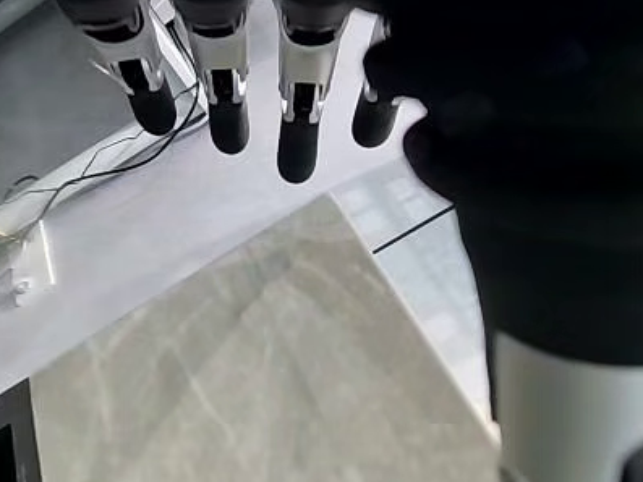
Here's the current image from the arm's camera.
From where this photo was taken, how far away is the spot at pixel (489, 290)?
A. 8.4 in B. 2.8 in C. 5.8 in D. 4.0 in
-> B
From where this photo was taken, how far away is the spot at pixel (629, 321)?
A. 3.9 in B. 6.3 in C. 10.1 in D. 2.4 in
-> D
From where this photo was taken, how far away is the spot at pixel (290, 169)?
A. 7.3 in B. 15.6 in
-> A
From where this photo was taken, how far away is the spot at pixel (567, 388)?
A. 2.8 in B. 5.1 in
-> A
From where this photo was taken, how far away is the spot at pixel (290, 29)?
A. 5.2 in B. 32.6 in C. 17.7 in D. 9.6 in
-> A
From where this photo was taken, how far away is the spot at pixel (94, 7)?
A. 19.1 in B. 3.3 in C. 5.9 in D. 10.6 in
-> B
